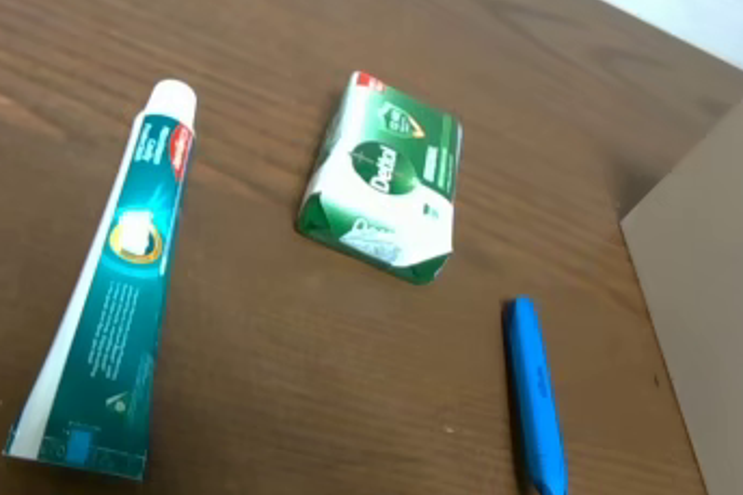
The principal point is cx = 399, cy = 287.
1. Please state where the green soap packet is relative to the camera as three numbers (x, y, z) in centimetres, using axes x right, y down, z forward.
(-0.8, -3.4, 25.9)
